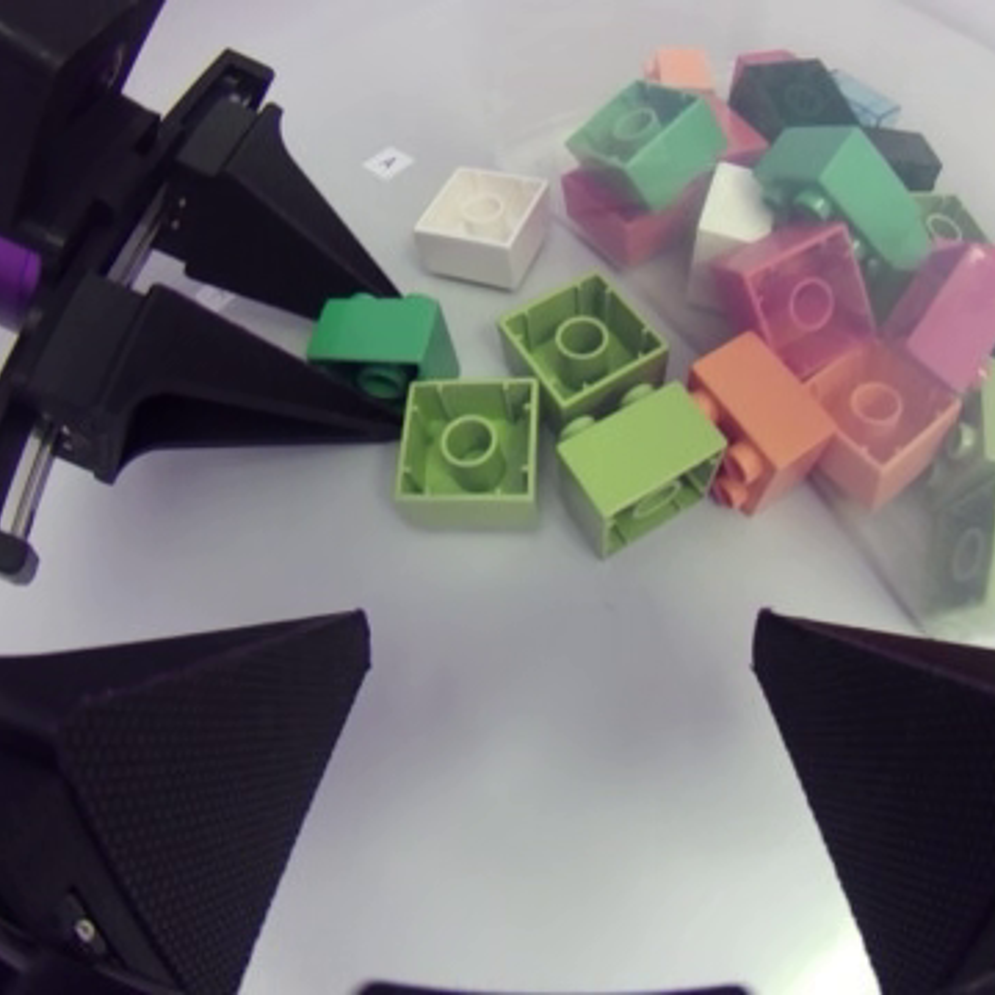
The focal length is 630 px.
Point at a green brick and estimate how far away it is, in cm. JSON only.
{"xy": [468, 451], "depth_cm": 15.2}
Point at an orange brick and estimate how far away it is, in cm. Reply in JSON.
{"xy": [891, 427], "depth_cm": 12.0}
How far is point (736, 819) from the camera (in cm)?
12.4
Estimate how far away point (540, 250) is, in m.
0.197
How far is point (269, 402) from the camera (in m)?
0.127
